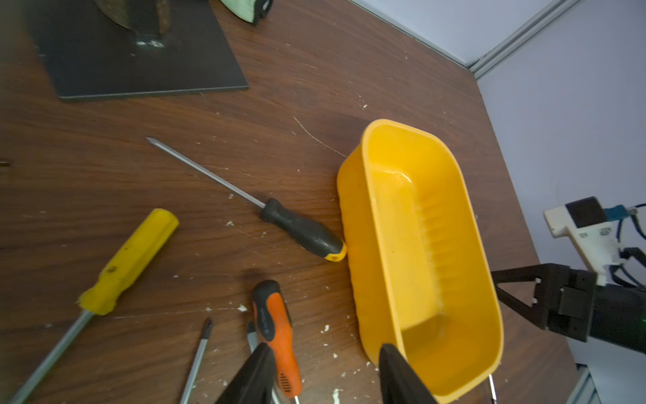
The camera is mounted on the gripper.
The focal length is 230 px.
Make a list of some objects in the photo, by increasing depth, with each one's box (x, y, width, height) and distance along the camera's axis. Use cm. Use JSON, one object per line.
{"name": "yellow handled screwdriver", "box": [9, 208, 170, 196], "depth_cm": 14.0}
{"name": "metal screwdriver shaft", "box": [180, 318, 33, 86], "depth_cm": 16.5}
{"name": "orange handled screwdriver", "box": [252, 280, 50, 124], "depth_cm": 16.9}
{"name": "black metal plate", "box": [24, 0, 224, 101], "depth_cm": 17.0}
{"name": "metal screwdriver shaft", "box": [247, 322, 34, 82], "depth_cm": 17.2}
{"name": "black handled screwdriver", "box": [146, 137, 201, 125], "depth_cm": 20.6}
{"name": "yellow plastic bin", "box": [337, 120, 166, 283], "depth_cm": 29.3}

